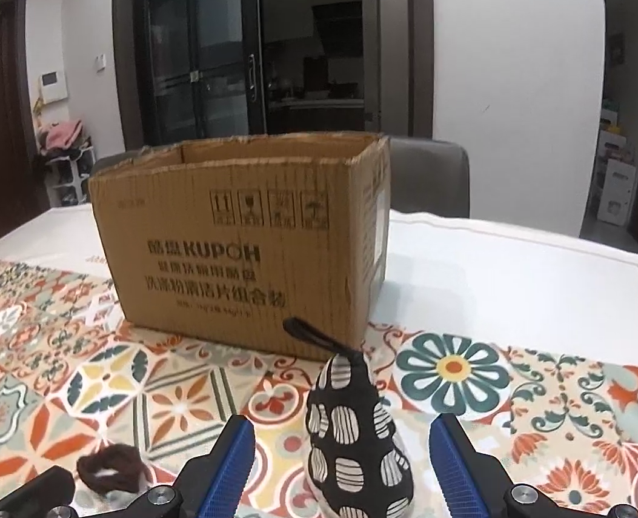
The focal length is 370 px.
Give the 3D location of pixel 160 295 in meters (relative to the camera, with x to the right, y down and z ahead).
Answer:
(-0.137, 0.028, 0.303)

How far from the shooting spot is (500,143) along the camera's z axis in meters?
1.157

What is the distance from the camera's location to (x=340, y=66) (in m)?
3.415

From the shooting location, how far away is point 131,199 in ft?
0.870

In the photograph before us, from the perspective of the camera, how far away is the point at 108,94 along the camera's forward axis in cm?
170.2

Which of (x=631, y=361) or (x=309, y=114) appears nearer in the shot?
(x=631, y=361)

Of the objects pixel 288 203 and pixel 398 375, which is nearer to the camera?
pixel 288 203

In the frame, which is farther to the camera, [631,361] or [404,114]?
[404,114]

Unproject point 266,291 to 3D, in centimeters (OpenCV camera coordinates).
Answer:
(-3.7, 2.2, 26.2)

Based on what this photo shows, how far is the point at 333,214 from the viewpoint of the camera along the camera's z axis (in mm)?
221

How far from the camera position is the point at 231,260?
0.852ft

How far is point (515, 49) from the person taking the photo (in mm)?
987

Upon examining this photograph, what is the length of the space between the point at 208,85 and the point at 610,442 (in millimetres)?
1890

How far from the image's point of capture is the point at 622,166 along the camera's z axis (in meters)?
2.408

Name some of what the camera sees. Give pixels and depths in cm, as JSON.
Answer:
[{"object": "cardboard box", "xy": [239, 252], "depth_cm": 25.4}, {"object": "mitt", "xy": [354, 452], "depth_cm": 15.0}, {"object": "grey chair", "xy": [427, 173], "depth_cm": 59.6}]

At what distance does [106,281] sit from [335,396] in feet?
1.342

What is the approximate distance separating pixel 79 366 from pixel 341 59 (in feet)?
12.318

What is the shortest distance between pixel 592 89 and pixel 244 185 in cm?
130.2
